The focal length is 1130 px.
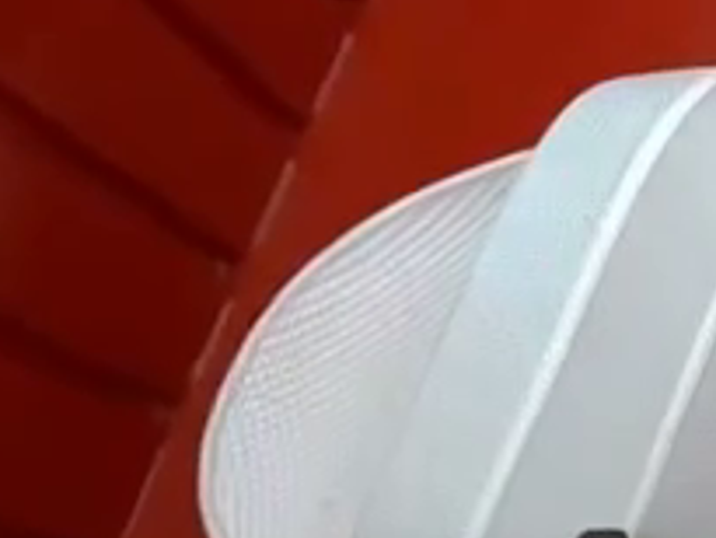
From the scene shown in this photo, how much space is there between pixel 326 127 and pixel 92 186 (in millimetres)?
55

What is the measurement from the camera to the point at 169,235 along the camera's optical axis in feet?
0.768

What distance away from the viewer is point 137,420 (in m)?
0.234

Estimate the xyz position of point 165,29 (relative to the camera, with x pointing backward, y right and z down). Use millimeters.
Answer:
(-228, -34, -44)

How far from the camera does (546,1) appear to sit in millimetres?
240

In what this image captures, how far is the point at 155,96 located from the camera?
228mm

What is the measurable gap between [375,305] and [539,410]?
0.182 ft

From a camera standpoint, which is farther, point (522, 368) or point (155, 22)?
point (155, 22)

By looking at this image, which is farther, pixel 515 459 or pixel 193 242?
pixel 193 242

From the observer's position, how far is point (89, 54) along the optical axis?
0.712 ft

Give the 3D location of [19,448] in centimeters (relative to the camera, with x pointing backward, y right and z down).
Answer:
(-21.6, -5.9, 3.3)

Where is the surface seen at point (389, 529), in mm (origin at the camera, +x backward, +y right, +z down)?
(-130, 4, 30)

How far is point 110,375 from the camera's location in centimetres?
22.8

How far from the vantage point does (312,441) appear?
0.166 meters

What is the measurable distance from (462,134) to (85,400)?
0.294 ft

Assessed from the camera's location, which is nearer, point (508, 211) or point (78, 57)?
point (508, 211)

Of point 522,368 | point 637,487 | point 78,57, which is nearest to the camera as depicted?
point 637,487

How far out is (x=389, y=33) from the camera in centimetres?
25.8

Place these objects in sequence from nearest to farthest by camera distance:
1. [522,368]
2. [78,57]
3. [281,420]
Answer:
1. [522,368]
2. [281,420]
3. [78,57]

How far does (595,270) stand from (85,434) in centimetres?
13.5

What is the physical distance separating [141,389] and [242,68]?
0.067 meters

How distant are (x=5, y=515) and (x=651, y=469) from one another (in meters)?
0.150

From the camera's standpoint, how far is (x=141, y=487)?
23.6cm
